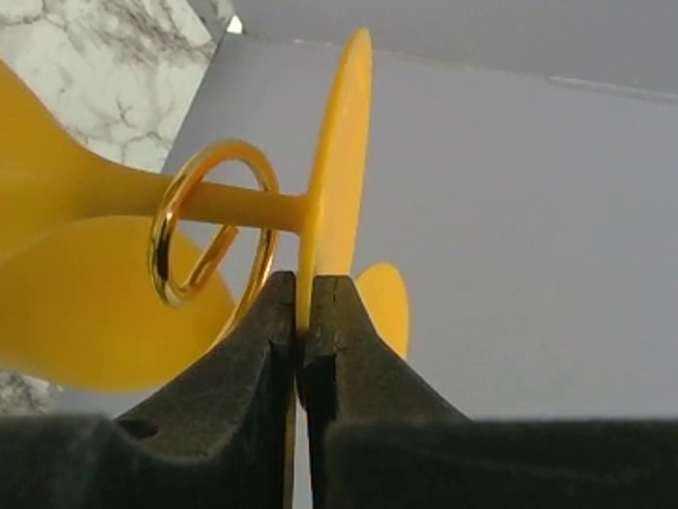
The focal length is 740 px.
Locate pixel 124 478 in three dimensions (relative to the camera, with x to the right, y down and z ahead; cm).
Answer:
(-1.0, 1.0, 3.5)

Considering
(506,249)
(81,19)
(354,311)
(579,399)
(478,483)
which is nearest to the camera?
(478,483)

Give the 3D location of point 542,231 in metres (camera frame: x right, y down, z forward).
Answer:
(0.150, -0.018, 0.545)

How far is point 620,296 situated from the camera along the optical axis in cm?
51.6

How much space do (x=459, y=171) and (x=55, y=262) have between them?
0.37 meters

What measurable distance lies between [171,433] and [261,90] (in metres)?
0.60

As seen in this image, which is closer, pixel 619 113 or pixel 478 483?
pixel 478 483

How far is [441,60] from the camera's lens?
1.989ft

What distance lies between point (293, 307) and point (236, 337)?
0.055 ft

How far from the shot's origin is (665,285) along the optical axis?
1.675 ft

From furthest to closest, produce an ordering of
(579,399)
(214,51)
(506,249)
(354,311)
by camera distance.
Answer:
(214,51) > (506,249) > (579,399) > (354,311)

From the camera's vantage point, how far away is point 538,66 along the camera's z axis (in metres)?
0.57

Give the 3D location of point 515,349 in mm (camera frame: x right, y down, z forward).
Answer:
(124, 66, 524)

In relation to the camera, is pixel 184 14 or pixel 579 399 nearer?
pixel 579 399

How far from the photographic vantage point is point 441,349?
1.761 ft

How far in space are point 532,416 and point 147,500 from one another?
0.50 meters

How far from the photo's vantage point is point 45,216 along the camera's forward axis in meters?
0.15

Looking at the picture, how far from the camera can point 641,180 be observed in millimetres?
536

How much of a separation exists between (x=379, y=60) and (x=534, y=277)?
231 millimetres

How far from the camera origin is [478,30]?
21.62 inches

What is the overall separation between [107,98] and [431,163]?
0.820 ft

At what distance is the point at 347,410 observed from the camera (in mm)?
80

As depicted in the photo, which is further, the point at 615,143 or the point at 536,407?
the point at 615,143
